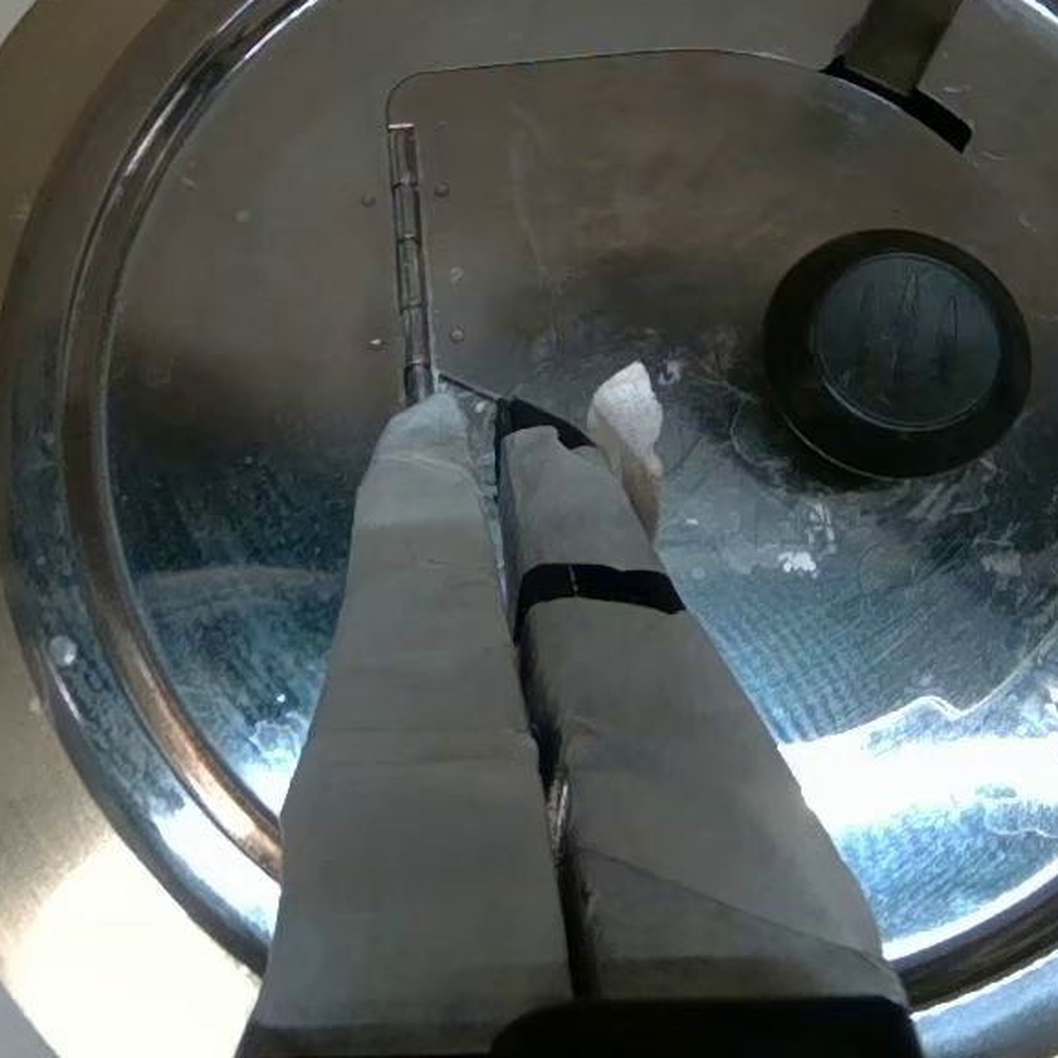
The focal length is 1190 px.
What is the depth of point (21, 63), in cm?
23.5
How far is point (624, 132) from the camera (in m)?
0.222
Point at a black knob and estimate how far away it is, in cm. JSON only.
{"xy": [899, 354], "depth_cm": 18.7}
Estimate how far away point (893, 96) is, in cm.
22.0
